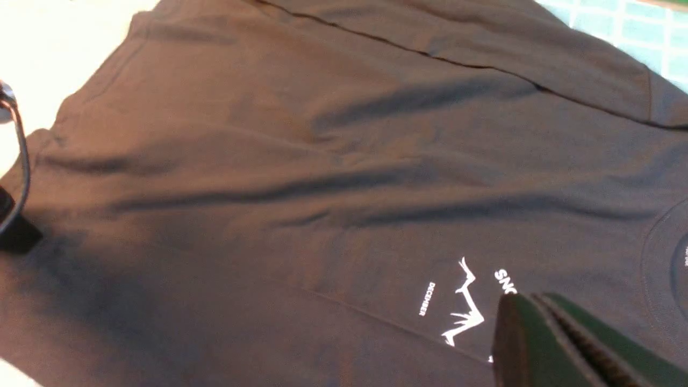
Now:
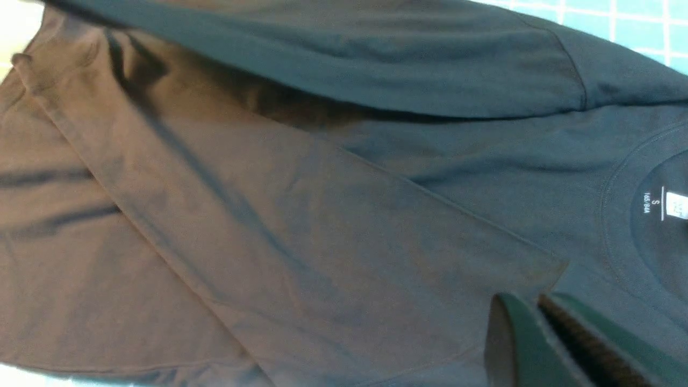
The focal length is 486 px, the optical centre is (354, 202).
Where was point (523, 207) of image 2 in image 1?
[563, 246]
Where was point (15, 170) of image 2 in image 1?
[88, 160]
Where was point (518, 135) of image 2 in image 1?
[563, 177]
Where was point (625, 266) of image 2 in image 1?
[662, 315]
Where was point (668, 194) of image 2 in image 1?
out of view
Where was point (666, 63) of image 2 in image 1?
out of view
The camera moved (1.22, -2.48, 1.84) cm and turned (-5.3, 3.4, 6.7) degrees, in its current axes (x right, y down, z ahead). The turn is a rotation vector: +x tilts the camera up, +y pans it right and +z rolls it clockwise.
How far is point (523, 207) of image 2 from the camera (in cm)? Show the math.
Same point in image 1: (563, 246)
Lens distortion: small
Corrected for the turn = (563, 246) rotated by (5.3, -3.4, -6.7) degrees = (530, 178)
Shift in y = 178 - 207 = -29 px
Pixels from centre = 178 - 202 = -24 px
Depth = (focal length × move down - pixels from centre × move ahead) / shift = (486 × (-2.48) - (-24) × 1.84) / (-29) = (-1205.28 - (-44.16)) / (-29) = -1161.12 / (-29) = 40.0 cm
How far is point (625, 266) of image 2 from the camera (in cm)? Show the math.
Same point in image 1: (662, 315)
Lens distortion: small
Corrected for the turn = (662, 315) rotated by (5.3, -3.4, -6.7) degrees = (627, 232)
Shift in y = 232 - 266 = -34 px
Pixels from centre = 232 - 202 = 30 px
Depth = (focal length × move down - pixels from centre × move ahead) / shift = (486 × (-2.48) - 30 × 1.84) / (-34) = (-1205.28 - 55.2) / (-34) = -1260.48 / (-34) = 37.1 cm
